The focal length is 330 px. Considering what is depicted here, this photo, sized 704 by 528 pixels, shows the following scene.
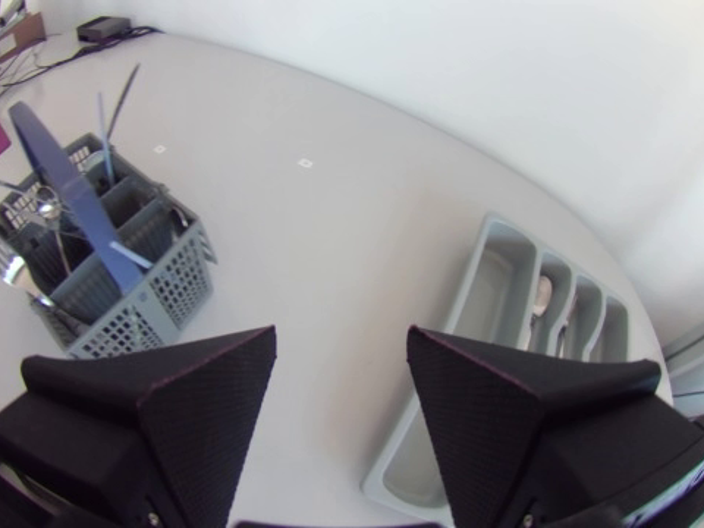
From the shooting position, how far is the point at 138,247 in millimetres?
246

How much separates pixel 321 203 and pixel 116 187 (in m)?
0.258

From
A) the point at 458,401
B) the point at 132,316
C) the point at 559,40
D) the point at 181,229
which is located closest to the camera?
the point at 458,401

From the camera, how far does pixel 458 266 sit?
422 millimetres

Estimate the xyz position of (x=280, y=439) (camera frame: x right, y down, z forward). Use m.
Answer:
(-0.064, 0.161, 0.270)

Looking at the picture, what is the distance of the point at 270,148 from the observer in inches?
18.73

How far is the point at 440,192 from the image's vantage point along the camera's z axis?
495mm

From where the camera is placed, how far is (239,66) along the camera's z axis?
0.619m

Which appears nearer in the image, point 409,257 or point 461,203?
point 409,257

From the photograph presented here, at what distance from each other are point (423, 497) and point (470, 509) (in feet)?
0.781

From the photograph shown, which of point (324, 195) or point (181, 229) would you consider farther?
point (324, 195)

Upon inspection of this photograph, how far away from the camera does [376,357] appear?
0.334m

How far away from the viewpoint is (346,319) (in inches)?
13.82

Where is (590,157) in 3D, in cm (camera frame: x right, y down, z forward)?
(44.9, -19.3, 48.6)

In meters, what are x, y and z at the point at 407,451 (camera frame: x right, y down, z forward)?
(0.053, 0.180, 0.282)

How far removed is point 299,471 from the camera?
25.7 cm

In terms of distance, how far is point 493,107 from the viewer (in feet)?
1.732

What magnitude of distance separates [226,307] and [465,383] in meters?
0.298

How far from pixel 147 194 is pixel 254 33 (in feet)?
1.978

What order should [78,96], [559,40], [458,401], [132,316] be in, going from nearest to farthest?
[458,401], [132,316], [559,40], [78,96]

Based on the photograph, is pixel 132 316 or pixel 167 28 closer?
pixel 132 316

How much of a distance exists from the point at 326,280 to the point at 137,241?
205mm

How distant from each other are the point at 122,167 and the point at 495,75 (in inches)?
22.86
